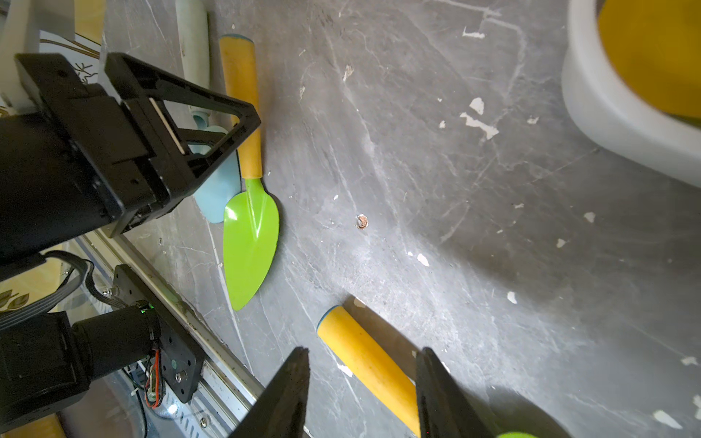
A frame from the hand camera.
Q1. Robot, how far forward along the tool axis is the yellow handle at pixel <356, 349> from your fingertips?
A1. 1.9 in from the fingertips.

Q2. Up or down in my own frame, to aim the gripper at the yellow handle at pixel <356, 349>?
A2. Shift down.

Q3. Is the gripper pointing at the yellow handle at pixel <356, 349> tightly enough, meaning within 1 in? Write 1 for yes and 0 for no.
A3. 0

